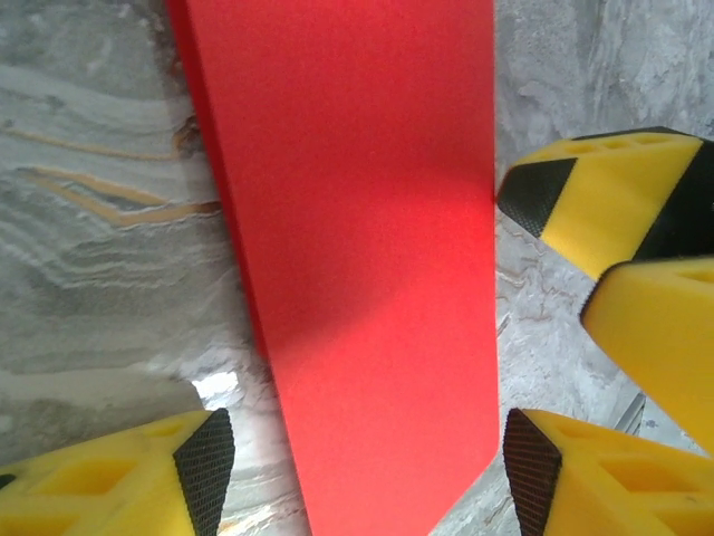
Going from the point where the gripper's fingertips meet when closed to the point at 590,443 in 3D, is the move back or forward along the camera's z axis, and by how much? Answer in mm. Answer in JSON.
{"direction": "back", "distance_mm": 21}

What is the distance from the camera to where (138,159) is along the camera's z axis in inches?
2.98

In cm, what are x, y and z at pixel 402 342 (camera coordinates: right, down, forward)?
(1.2, 2.1, 12.8)

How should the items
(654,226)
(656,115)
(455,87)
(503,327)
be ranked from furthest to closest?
(656,115)
(503,327)
(654,226)
(455,87)

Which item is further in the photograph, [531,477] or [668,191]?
[668,191]

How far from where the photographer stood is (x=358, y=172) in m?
0.103

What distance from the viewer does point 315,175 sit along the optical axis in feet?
0.310

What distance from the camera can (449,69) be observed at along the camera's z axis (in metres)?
0.119

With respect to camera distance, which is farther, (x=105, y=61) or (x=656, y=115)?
(x=656, y=115)

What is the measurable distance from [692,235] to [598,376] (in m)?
0.262

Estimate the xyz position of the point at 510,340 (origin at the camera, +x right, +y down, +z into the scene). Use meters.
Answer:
(0.072, 0.035, 0.214)

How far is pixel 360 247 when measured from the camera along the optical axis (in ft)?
0.355

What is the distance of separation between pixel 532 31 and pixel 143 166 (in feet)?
0.535

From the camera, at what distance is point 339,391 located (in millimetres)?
114

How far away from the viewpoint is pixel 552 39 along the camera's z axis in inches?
7.37

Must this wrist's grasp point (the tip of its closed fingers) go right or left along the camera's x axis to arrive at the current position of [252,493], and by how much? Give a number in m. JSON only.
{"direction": "left", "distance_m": 0.029}

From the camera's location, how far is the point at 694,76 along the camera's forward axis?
1.463 ft

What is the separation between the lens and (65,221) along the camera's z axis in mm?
69

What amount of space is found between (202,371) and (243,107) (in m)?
0.054

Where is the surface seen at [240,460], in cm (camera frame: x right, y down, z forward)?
(-2.9, 4.6, 10.5)

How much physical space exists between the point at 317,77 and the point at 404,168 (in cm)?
3.4

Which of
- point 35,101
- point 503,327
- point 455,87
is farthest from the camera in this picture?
point 503,327

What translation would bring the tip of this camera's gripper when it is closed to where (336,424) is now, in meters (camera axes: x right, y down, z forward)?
(-0.008, 0.006, 0.023)

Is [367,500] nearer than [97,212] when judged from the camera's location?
No

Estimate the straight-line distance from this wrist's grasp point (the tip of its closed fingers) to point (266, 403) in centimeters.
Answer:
2.9

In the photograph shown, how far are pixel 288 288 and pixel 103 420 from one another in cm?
4.2
